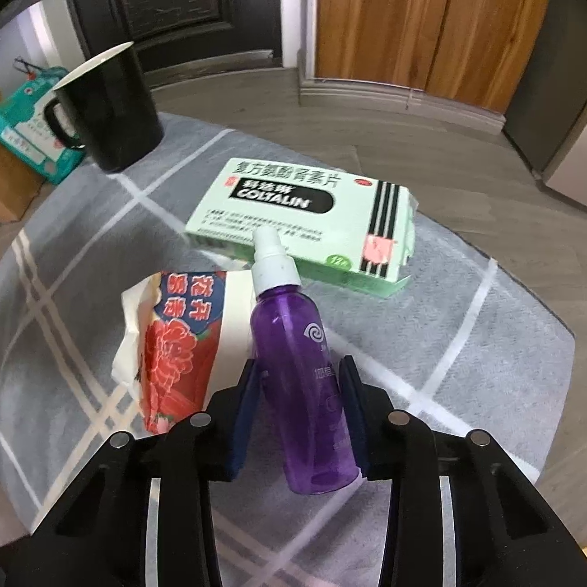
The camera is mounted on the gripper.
To land on the purple spray bottle, should the black mug move up or down on screen?
A: up
B: down
B
The green medicine box at x=301, y=217: which way does the black mug have to move to get there, right or left?
A: left
B: right
B
Which way, left or right, should the black mug be dragged across the image to reach the purple spray bottle?
A: right
B: left
A
The black mug doesn't move. Which direction in the frame, up or down, does the green medicine box at x=301, y=217 have to travel to reach it?
A: up
B: down
A
